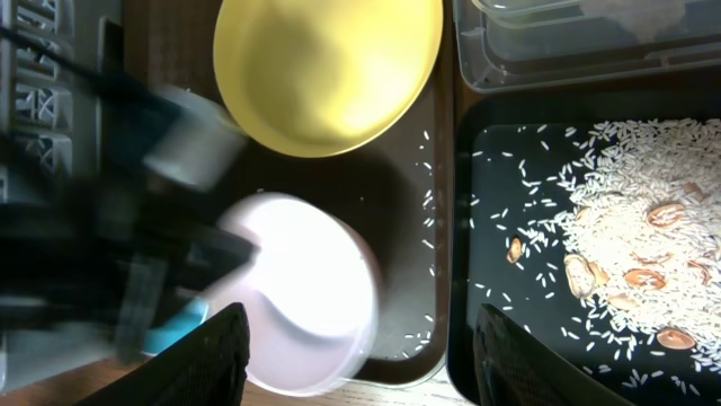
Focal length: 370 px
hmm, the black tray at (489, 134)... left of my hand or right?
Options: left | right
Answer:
right
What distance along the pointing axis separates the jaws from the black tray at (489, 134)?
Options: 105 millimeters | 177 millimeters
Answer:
177 millimeters
